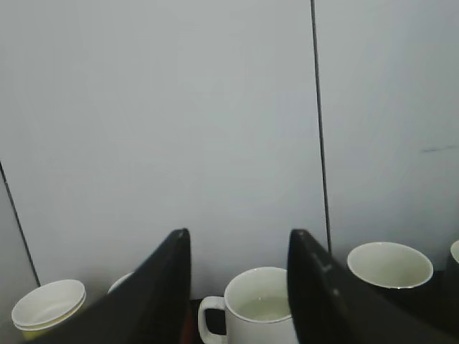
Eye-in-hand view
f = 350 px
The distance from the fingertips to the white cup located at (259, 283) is 0.29 m.
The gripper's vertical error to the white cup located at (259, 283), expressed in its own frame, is 0.19 m down.
